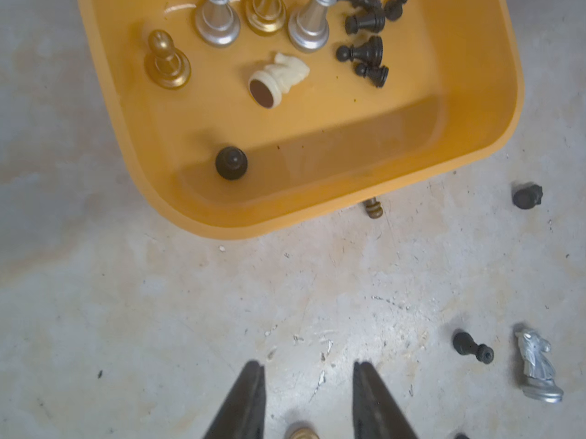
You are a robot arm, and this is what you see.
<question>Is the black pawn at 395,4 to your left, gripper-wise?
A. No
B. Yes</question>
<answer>A</answer>
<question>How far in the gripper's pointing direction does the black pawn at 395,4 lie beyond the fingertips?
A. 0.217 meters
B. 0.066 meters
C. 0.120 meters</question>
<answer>A</answer>
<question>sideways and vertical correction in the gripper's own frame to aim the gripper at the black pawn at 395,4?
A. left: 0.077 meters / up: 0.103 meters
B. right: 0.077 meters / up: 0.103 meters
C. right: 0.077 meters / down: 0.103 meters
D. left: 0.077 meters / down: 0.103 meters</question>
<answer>B</answer>
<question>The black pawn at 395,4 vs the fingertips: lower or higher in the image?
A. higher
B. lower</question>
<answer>A</answer>
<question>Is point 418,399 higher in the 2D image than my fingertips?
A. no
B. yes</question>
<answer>A</answer>
